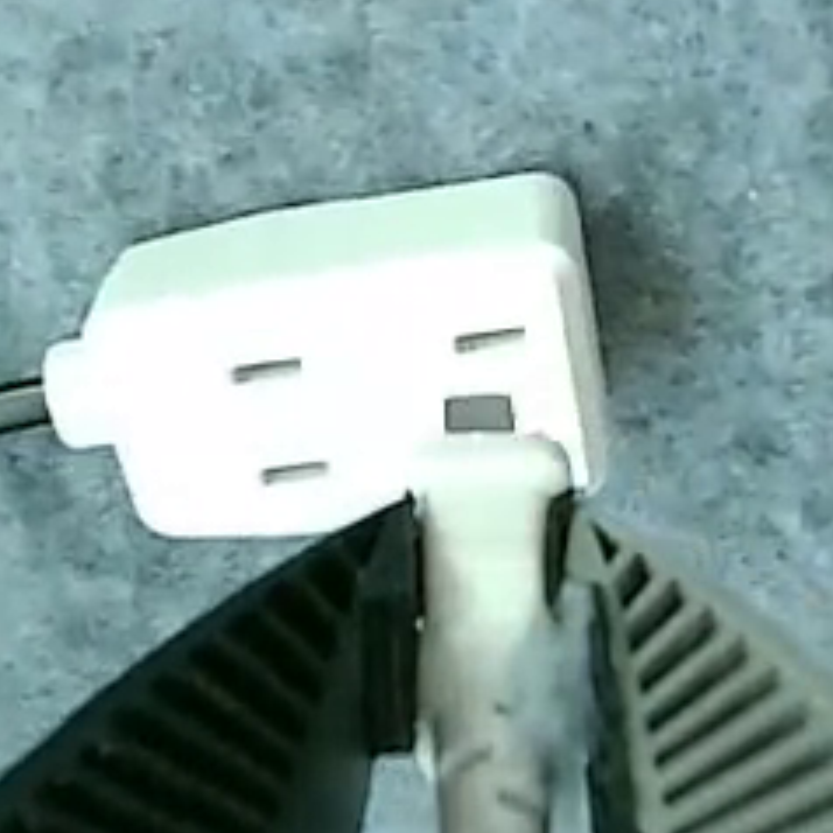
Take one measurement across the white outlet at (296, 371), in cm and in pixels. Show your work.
Actual span: about 5.7 cm
Edge pixels: (51, 409), (594, 326)
Span in the image = sqrt((594 - 51)^2 + (409 - 326)^2) = 549 px
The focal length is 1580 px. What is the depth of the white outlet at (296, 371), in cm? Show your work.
Distance from the camera = focal length * actual span / span in the image = 1580 * 5.7 / 549 = 16.4 cm
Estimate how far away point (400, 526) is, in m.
0.126
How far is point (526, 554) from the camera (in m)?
0.126
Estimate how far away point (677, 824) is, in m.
0.094
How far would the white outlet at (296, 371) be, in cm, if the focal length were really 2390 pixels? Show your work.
Distance from the camera = focal length * actual span / span in the image = 2390 * 5.7 / 549 = 24.8 cm
